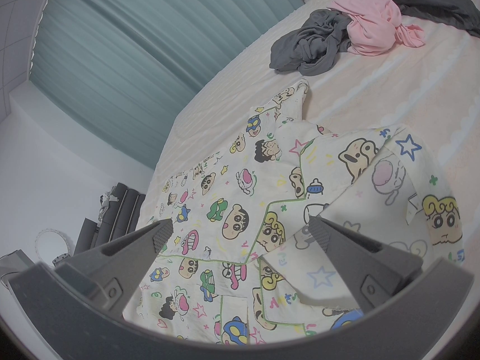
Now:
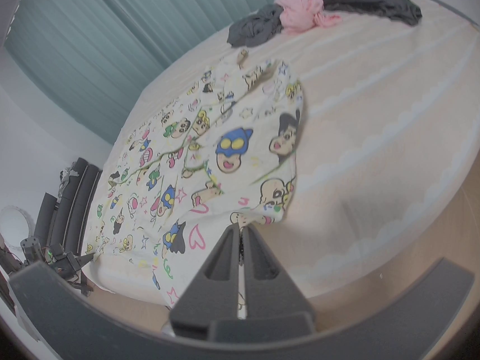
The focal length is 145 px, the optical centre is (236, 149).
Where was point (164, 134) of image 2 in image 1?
[208, 215]
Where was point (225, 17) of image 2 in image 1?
[251, 30]
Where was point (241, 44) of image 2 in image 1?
[292, 69]
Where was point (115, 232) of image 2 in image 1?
[163, 317]
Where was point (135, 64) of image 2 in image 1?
[164, 90]
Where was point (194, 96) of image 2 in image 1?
[242, 160]
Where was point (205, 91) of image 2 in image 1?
[258, 157]
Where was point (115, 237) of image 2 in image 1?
[164, 323]
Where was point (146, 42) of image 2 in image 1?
[172, 67]
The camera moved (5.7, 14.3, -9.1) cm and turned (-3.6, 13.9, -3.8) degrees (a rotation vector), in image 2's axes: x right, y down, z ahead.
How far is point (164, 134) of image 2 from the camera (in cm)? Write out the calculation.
Same point in image 1: (208, 215)
Lens distortion: too large to triangulate
Depth ~ 33.2 cm
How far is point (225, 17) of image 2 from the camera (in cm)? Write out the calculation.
Same point in image 1: (251, 30)
Lens distortion: too large to triangulate
Depth ~ 113.3 cm
